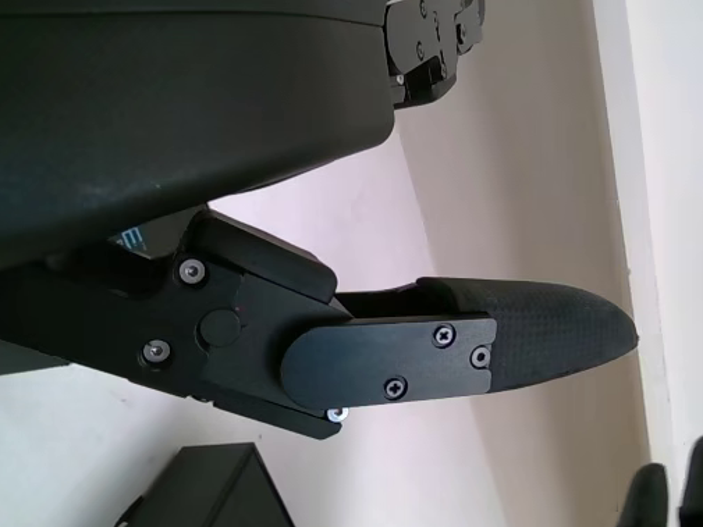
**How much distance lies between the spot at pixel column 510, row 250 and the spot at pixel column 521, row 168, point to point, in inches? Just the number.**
3.4

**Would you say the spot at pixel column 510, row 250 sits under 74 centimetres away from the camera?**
Yep

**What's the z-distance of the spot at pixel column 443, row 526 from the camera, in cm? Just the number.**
51.1

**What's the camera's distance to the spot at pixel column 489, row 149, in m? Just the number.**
0.494

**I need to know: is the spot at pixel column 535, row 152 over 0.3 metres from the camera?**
Yep

